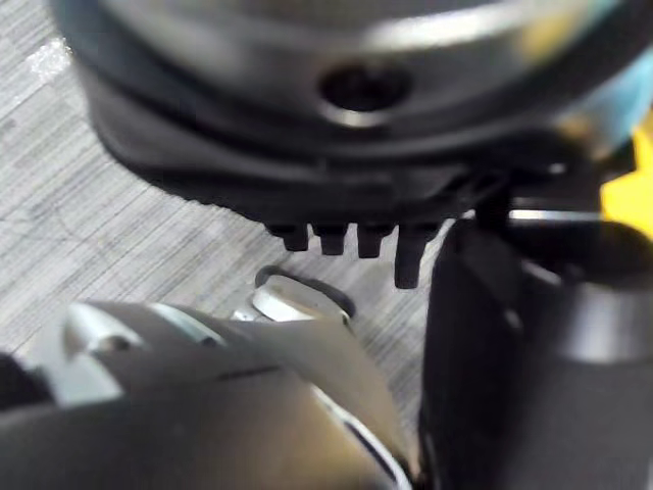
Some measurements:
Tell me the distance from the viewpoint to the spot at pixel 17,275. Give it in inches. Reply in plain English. The spot at pixel 17,275 appears at a camera distance of 20.7 inches.
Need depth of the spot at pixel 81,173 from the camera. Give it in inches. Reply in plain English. The depth of the spot at pixel 81,173 is 21.0 inches.
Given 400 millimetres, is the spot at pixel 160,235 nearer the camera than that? no
